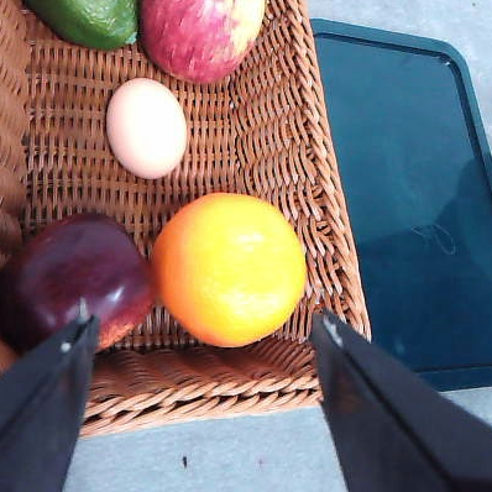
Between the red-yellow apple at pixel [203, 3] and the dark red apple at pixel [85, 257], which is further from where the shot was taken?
I'd go with the red-yellow apple.

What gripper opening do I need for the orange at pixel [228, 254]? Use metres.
That'd be about 0.073 metres.

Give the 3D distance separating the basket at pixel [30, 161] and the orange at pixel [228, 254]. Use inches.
They're about 4.8 inches apart.

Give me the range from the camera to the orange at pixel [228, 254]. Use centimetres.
Close to 25.9 centimetres.

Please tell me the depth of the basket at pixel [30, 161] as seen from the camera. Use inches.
11.9 inches from the camera.

